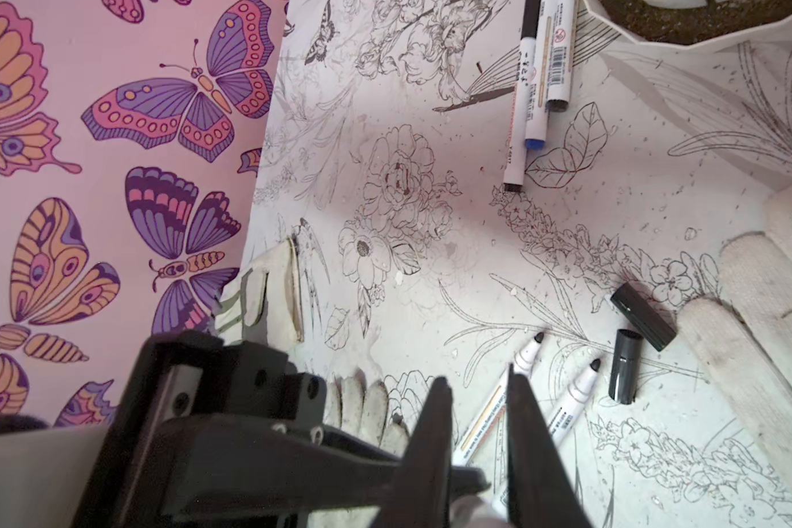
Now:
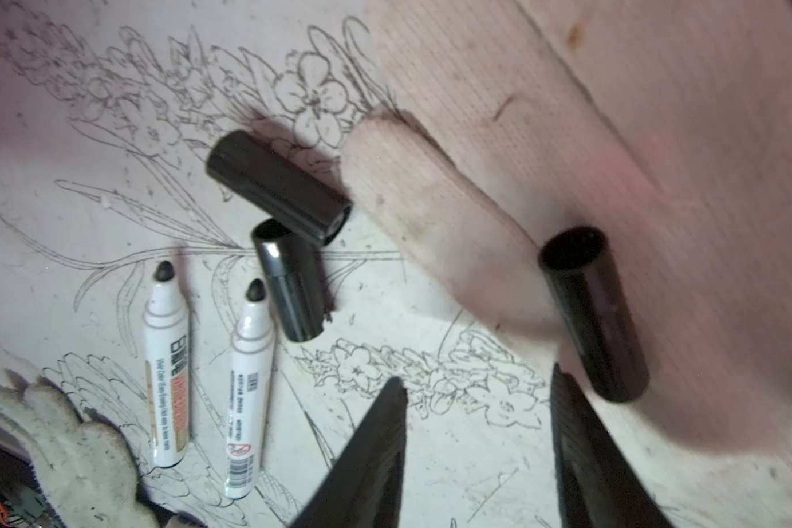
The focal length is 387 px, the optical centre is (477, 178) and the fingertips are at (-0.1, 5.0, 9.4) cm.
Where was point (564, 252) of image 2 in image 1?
out of view
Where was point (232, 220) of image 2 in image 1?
[590, 323]
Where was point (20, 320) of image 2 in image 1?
[398, 339]
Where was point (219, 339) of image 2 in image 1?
[542, 391]
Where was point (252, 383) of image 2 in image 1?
[566, 422]
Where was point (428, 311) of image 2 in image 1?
[705, 416]
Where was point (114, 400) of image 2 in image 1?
[422, 414]
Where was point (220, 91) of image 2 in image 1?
[618, 262]
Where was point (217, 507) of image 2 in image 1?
out of view
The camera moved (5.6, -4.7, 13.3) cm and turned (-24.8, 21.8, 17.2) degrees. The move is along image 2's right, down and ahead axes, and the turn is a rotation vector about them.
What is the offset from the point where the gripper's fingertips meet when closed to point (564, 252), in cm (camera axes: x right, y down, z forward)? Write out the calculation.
In image 1: out of view, so can't triangulate
Depth by eye ≈ 7.7 cm
Right of the camera = (x - centre x) · depth / focal length = (564 - 477) · 7.7 / 387 = 1.7 cm
Down from the camera = (y - centre y) · depth / focal length = (252 - 178) · 7.7 / 387 = 1.5 cm
From the fingertips = (right, down, depth) - fingertips = (1.7, 1.5, 7.7) - (-0.1, 5.0, 9.4) = (1.8, -3.5, -1.7) cm
Between the fingers? no
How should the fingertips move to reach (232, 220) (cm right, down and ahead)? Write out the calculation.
In image 1: (590, 323)
Lens distortion: small
With the camera's turn undone = (590, 323) rotated by (24.8, -21.8, -17.2) degrees = (448, 133)
Parallax in x = 448 - 232 = 216 px
Pixels from centre = 448 - 477 = -29 px
Depth = (focal length · move right - pixels from centre · move ahead) / parallax = (387 · 5.6 - (-29) · 13.3) / 216 = (2167.2 - (-385.7)) / 216 = 2552.9 / 216 = 11.8 cm
Right of the camera = (x - centre x) · depth / focal length = (232 - 477) · 11.8 / 387 = -7.5 cm
Down from the camera = (y - centre y) · depth / focal length = (220 - 178) · 11.8 / 387 = 1.3 cm
From the fingertips = (right, down, depth) - fingertips = (-7.5, 1.3, 11.8) - (-0.1, 5.0, 9.4) = (-7.4, -3.7, 2.4) cm
Between the fingers? no
